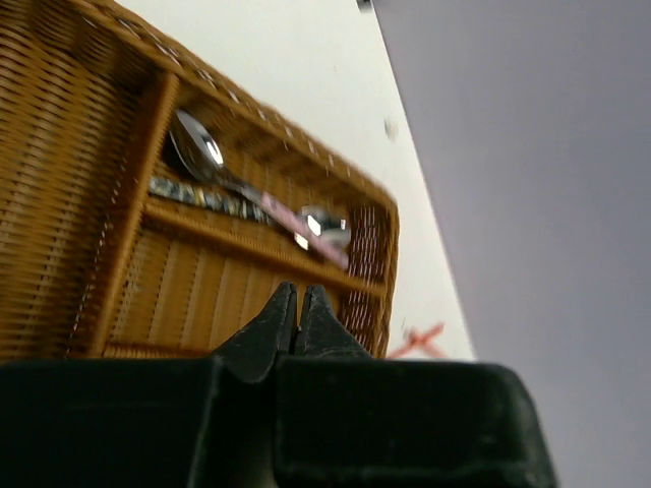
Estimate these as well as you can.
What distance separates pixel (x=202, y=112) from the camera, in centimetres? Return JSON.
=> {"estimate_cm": 29.1}
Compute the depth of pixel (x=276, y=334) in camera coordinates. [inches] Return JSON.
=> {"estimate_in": 3.7}
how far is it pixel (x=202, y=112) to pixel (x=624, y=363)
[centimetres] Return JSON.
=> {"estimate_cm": 66.2}
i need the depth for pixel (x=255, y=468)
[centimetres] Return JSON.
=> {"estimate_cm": 6.4}
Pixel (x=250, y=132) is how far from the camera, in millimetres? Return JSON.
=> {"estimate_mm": 312}
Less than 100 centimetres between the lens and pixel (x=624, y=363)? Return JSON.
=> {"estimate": true}
